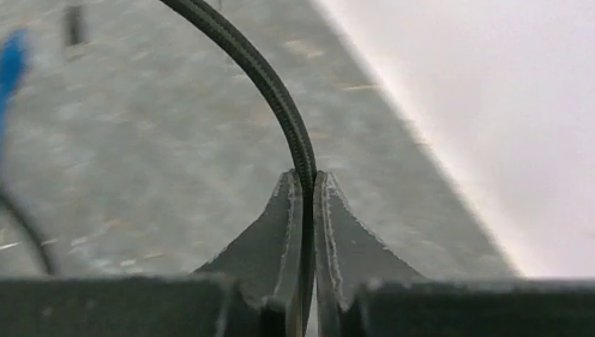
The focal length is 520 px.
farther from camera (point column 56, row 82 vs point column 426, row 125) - point column 426, row 125
